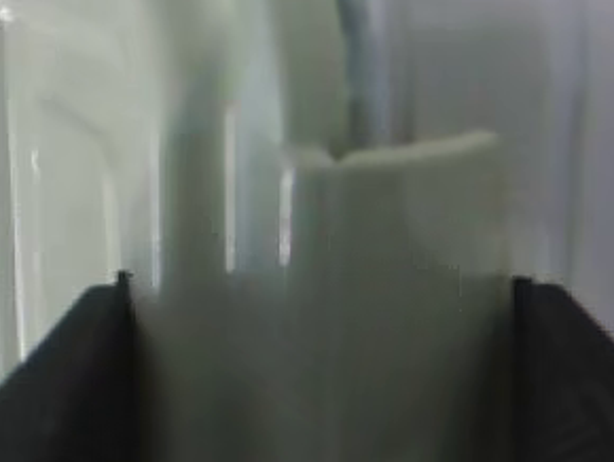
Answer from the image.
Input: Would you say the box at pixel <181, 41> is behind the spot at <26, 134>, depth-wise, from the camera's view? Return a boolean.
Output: false
